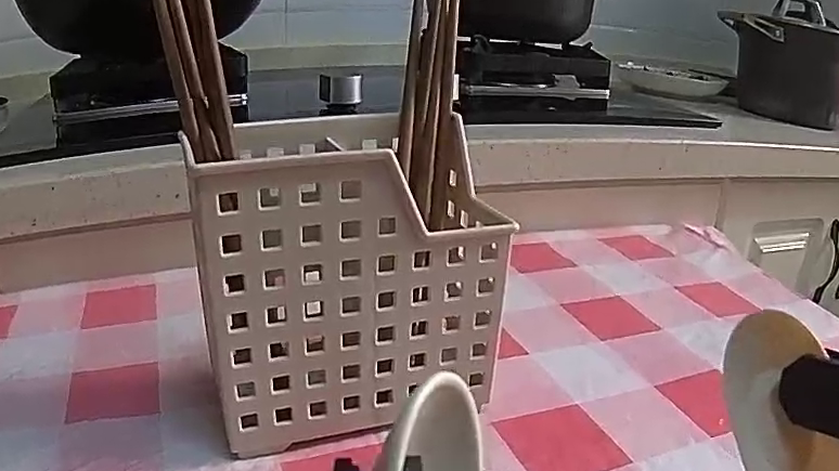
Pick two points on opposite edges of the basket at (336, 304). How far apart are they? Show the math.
Actual size ~ 14.3 cm
Opposite edges: (202, 296), (507, 257)
Apparent size = sqrt((507 - 202)**2 + (296 - 257)**2) = 307 px
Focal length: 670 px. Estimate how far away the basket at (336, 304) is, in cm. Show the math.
Distance from the camera = focal length * actual size / apparent size = 670 * 14.3 / 307 = 31.2 cm
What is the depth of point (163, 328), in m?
0.442
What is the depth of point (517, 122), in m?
0.626
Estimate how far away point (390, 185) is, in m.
0.281
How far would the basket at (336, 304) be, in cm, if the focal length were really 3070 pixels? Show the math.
Distance from the camera = focal length * actual size / apparent size = 3070 * 14.3 / 307 = 143.0 cm
